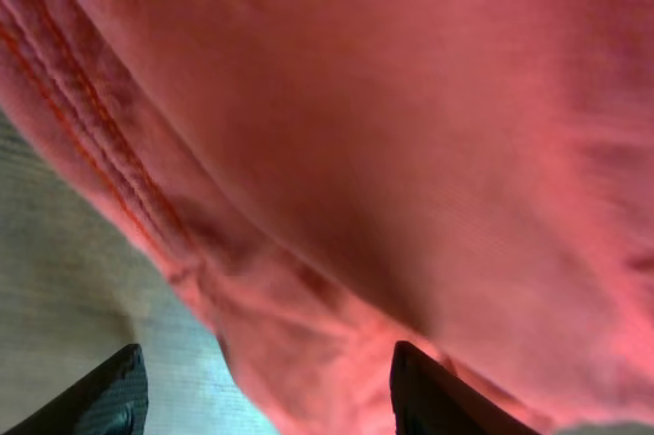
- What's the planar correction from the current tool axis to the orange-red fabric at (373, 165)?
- right by 2.5 centimeters, up by 4.2 centimeters
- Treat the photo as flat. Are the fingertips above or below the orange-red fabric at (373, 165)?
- below
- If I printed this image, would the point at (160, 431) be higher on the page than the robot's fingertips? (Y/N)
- N
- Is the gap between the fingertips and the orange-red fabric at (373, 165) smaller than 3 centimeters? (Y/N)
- N
